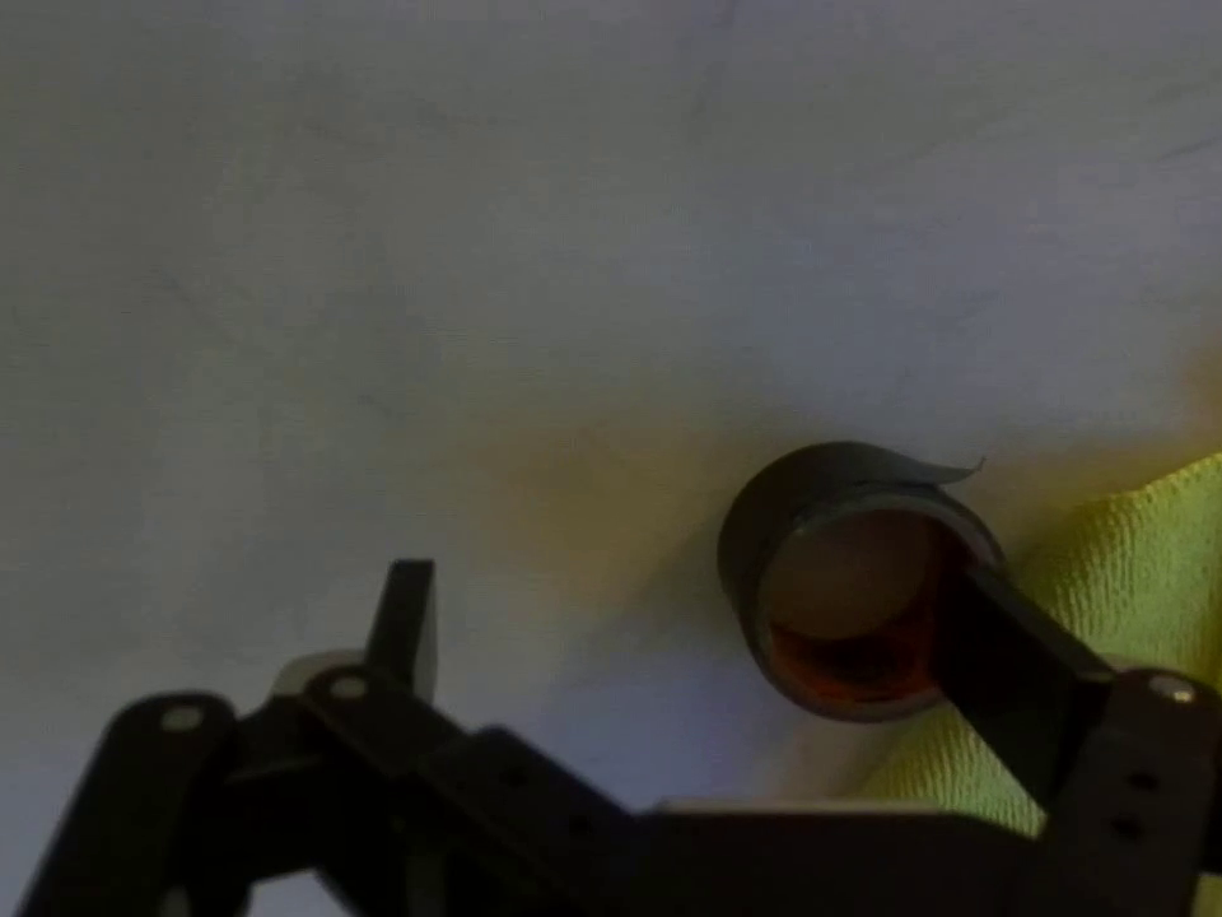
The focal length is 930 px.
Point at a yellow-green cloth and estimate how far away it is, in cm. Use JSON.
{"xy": [1178, 571], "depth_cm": 18.2}
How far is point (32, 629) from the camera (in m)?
0.206
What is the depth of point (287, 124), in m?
0.174
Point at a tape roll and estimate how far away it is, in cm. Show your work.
Position in the image: (816, 619)
Edge pixels: (818, 712), (885, 450)
Size in the image = sqrt((885 - 818)^2 + (712 - 450)^2) = 270 px
Real size ≈ 5.2 cm
Depth = focal length * real size / size in the image = 930 * 5.2 / 270 = 17.9 cm
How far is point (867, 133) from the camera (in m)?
0.170
